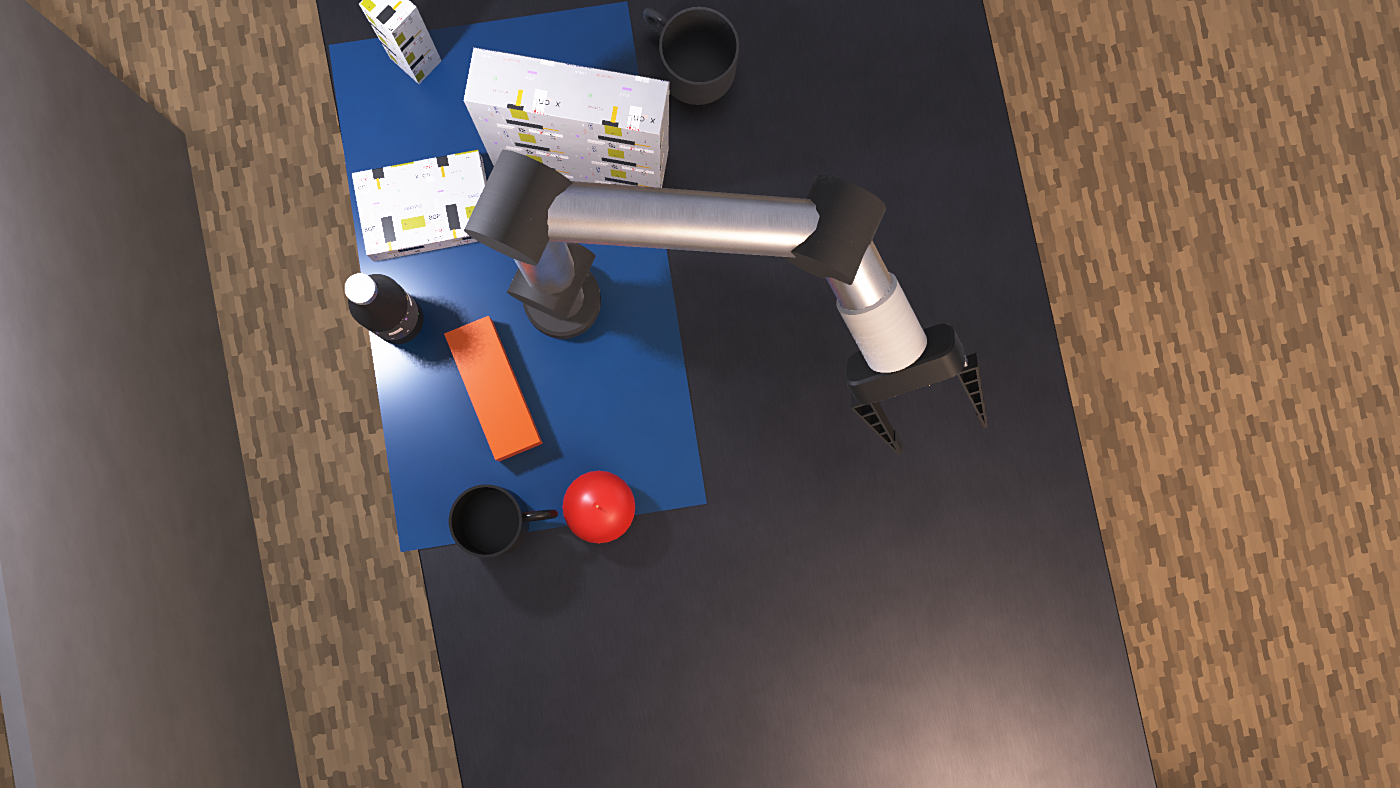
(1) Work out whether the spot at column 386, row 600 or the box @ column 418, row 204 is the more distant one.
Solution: the spot at column 386, row 600
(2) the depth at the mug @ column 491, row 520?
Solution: about 181 centimeters
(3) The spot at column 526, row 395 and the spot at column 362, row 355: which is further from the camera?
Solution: the spot at column 362, row 355
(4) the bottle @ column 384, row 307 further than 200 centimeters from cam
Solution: no
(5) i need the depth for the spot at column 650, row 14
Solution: about 180 centimeters
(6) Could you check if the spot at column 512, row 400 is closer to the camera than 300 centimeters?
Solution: yes
